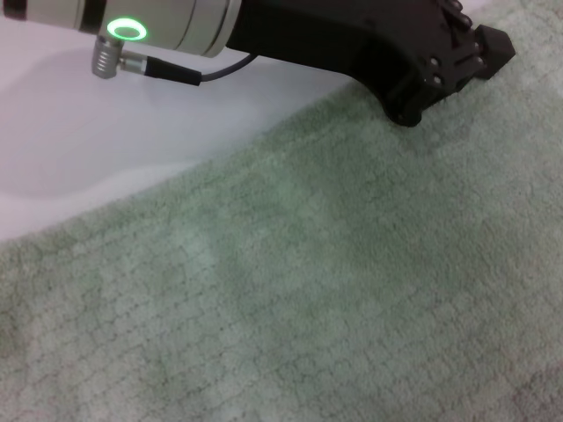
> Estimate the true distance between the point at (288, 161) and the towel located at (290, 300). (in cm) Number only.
7.0
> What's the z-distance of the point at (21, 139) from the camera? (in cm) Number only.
28.4
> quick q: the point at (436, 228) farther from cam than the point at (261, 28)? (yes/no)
yes
